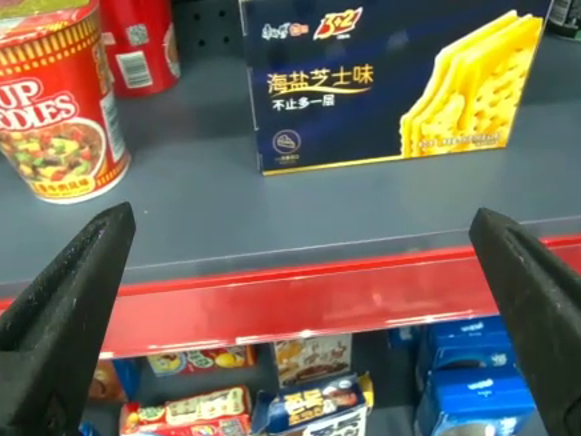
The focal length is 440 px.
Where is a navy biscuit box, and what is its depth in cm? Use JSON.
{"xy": [388, 78], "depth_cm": 24.6}
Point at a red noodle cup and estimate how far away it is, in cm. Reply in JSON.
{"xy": [15, 48], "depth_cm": 20.5}
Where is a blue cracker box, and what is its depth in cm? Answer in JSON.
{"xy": [476, 406], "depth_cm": 46.2}
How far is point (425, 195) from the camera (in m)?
0.259
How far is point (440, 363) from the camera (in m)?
0.511
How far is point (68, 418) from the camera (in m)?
0.084
